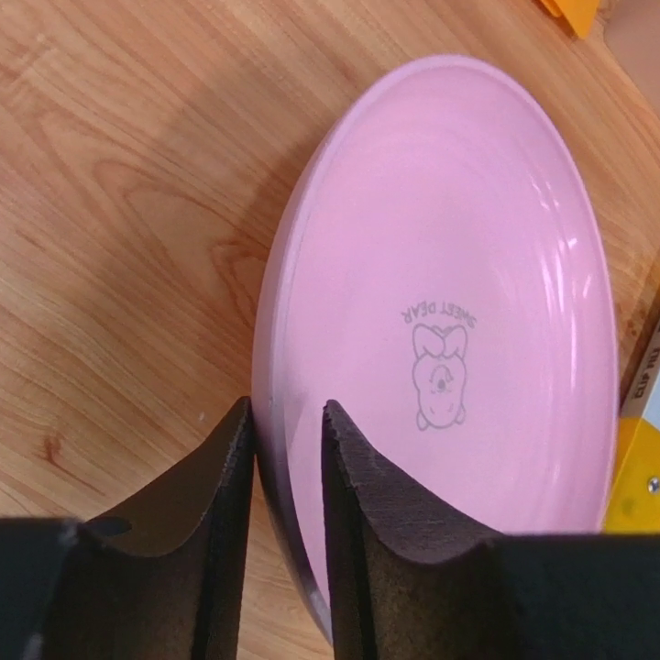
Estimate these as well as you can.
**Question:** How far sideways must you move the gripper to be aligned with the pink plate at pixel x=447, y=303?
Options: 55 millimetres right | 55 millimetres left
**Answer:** 55 millimetres right

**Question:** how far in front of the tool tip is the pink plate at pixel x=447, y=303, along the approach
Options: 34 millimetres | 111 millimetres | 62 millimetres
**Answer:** 62 millimetres

